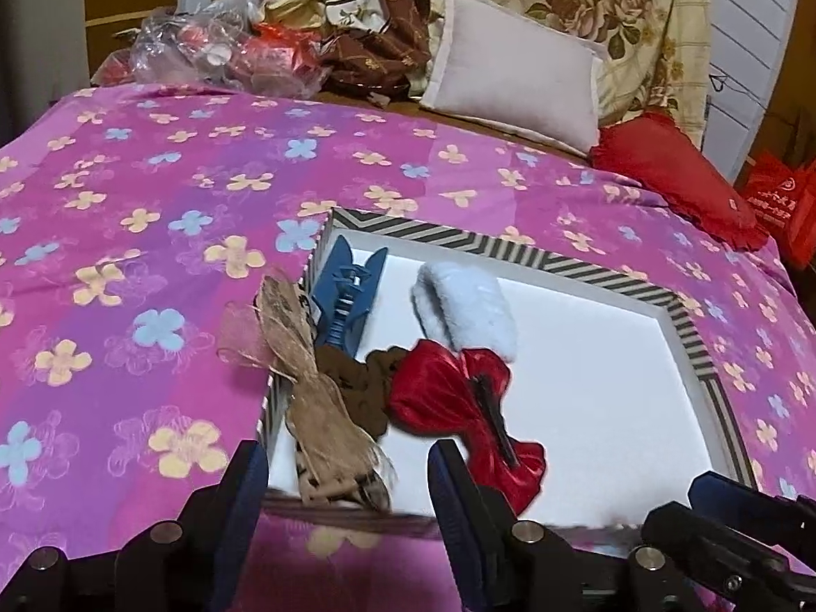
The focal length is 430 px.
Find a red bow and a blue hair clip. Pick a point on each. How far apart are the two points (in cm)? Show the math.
Red bow: pixel (436, 386), depth ≈ 22.0 cm
Blue hair clip: pixel (347, 285), depth ≈ 24.8 cm
Gap across the image ≈ 7.3 cm
Depth gap = 24.8 - 22.0 = 2.8 cm
Straight-line distance = √(gap across the image² + depth gap²) = √(7.3² + 2.8²) = 7.8 cm
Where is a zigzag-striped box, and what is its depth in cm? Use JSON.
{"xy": [617, 386], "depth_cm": 27.7}
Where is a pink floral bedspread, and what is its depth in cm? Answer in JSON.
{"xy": [37, 389], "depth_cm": 21.9}
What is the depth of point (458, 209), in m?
0.400
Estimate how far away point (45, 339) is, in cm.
24.6
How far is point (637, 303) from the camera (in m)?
0.334
